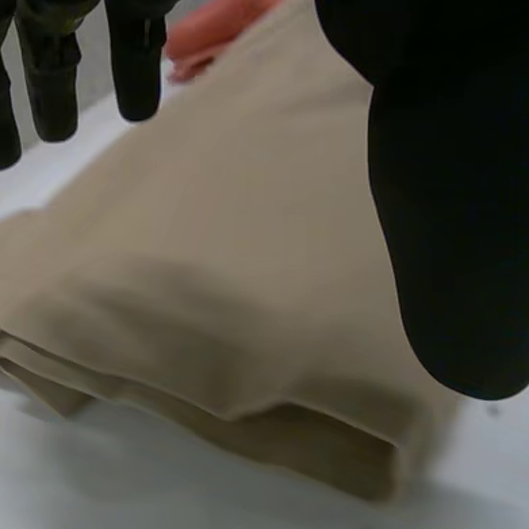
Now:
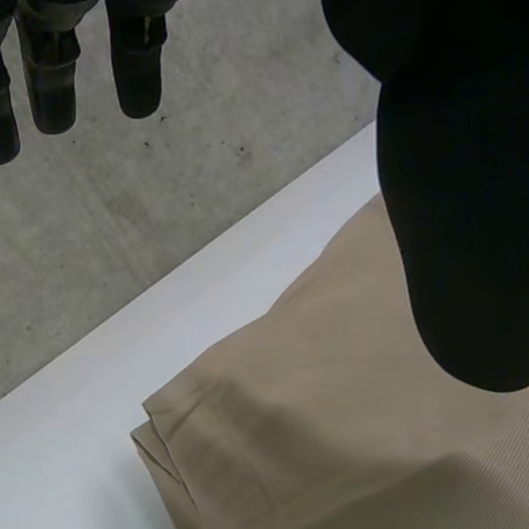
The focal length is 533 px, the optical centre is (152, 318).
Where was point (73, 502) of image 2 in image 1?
out of view
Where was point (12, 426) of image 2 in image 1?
out of view
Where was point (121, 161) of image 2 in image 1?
out of view
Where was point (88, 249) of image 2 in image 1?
out of view
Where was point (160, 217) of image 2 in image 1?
out of view
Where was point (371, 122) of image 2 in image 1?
hidden
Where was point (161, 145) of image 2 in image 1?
out of view
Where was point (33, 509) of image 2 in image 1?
out of view
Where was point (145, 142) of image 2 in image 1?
out of view
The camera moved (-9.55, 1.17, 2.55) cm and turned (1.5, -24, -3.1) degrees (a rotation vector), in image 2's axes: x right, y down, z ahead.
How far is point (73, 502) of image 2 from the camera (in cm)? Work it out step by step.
In image 1: out of view, so can't triangulate
Depth by eye ≈ 32.8 cm
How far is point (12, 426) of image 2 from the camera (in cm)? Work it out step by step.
In image 1: out of view, so can't triangulate
Depth by eye ≈ 52.7 cm
